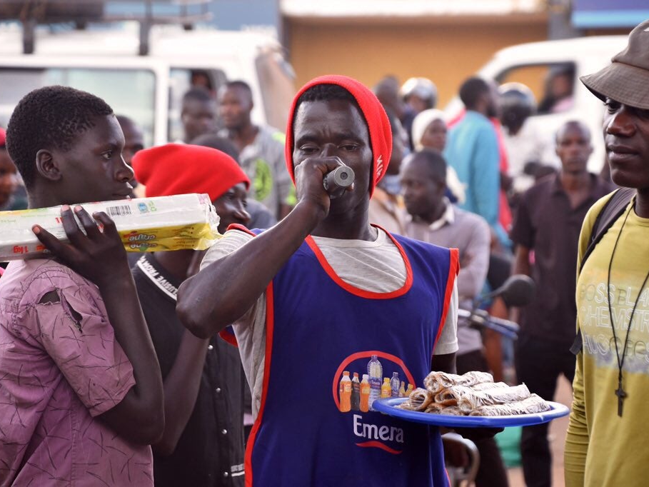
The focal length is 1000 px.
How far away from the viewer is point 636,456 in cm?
255

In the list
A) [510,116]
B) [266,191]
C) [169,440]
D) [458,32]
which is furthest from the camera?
[458,32]

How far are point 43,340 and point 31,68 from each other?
24.9 feet

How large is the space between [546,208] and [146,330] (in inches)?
160

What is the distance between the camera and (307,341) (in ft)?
8.25

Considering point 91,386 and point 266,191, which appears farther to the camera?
point 266,191

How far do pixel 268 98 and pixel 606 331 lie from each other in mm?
7407

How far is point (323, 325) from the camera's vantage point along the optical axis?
8.27 feet

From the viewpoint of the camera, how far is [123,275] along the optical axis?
2677 mm

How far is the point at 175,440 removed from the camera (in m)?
3.07

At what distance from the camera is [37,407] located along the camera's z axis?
260cm

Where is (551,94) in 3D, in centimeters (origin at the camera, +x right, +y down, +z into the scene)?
(275, -180, 1213)

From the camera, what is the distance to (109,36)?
32.8 ft

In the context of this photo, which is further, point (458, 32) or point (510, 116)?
point (458, 32)

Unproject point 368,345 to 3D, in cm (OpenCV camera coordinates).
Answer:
(11, 26, 254)

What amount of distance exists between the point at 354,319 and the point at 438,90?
58.6 ft

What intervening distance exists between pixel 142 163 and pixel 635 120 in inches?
75.5

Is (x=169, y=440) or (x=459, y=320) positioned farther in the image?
(x=459, y=320)

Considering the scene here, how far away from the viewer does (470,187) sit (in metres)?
9.12

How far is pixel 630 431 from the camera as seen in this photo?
8.43 feet

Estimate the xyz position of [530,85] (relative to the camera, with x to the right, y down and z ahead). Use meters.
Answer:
(3.64, -2.80, 17.72)

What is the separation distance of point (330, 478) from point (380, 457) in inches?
5.6

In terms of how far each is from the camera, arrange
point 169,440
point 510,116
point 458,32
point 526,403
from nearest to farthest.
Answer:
1. point 526,403
2. point 169,440
3. point 510,116
4. point 458,32
